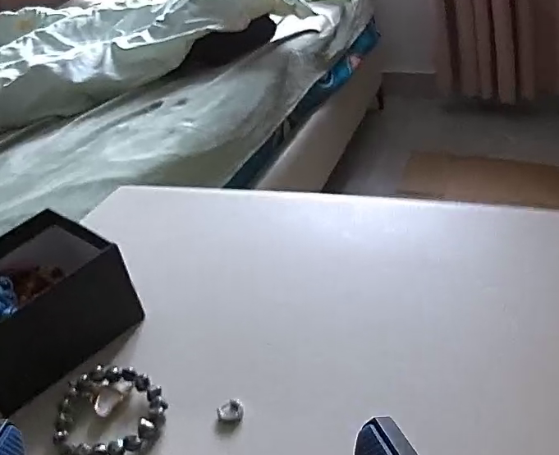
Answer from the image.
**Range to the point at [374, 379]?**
0.245 metres

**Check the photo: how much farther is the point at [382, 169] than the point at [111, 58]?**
0.540 metres

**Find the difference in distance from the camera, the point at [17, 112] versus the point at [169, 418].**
0.579 metres

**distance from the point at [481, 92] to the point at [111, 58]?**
1.209 metres

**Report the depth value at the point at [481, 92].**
1.546 metres

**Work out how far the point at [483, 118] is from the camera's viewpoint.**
1.556 metres

